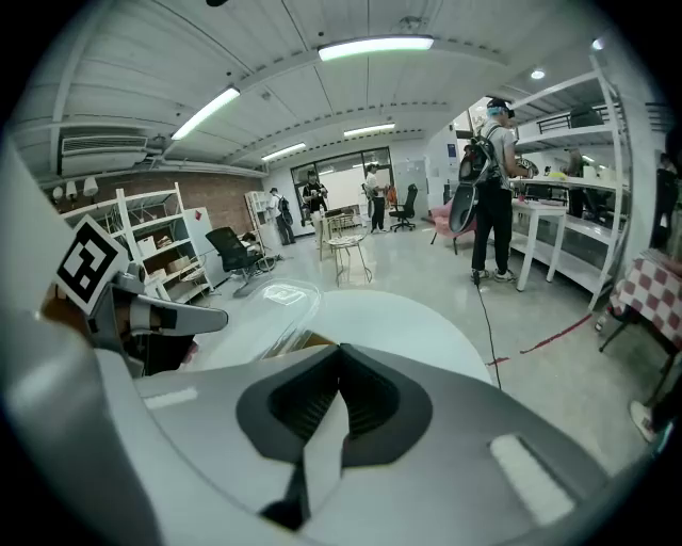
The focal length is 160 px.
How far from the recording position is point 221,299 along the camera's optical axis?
2068 millimetres

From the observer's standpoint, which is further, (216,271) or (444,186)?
(444,186)

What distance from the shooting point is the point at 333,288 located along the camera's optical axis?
5.947 ft

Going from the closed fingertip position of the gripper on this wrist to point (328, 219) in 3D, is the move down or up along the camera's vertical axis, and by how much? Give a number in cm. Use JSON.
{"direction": "up", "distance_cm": 80.5}

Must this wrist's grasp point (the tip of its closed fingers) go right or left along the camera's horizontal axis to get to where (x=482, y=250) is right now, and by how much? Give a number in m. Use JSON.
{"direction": "right", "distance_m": 1.315}

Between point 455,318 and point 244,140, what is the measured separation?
463.0 centimetres

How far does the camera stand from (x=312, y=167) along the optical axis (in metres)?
4.485

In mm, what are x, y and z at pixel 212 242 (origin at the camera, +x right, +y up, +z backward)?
(-1651, 321, -1732)

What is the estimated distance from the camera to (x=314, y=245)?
384.5 centimetres

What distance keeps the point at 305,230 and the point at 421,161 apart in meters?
4.156

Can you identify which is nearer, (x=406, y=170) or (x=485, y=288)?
(x=485, y=288)

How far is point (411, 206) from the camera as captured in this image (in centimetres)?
337.5

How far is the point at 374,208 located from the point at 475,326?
312.9 centimetres

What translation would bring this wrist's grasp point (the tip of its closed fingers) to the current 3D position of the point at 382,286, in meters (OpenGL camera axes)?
(0.427, -0.141, -1.544)

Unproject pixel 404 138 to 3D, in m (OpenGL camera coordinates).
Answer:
(1.805, 3.742, -3.754)

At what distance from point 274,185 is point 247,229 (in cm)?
175.4

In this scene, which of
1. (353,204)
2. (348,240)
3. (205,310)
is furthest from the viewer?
(353,204)

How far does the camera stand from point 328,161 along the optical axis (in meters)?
4.401

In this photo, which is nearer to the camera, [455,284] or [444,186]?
[455,284]

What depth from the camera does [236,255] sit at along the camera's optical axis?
187.7 centimetres

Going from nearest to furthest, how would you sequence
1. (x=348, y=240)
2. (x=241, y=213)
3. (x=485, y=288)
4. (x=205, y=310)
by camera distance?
(x=205, y=310) < (x=485, y=288) < (x=348, y=240) < (x=241, y=213)

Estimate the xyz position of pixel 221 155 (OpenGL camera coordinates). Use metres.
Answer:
(-2.880, 2.688, -2.850)

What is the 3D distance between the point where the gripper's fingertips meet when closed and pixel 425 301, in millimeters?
1406

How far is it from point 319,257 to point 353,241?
139.0 centimetres

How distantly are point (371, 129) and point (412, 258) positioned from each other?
120.53 inches

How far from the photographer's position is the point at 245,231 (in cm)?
407.4

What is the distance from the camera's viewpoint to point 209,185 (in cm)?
293.5
